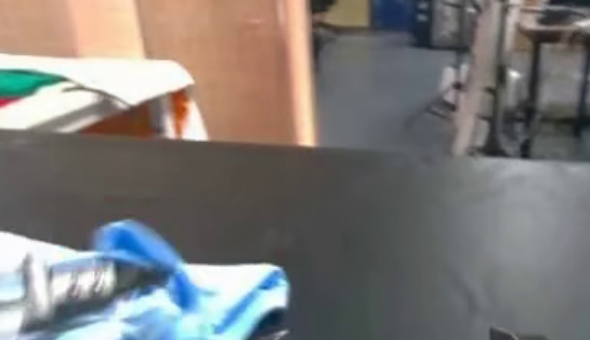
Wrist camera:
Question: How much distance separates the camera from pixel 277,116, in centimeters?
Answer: 219.0 centimeters.

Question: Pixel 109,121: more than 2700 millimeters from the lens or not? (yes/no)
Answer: No.

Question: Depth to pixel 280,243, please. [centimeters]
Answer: 48.5 centimeters.

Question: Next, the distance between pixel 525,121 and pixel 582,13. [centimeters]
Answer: 55.4 centimeters.

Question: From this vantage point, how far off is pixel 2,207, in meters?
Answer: 0.606 meters.

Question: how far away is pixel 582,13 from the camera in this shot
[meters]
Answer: 2.274 meters.

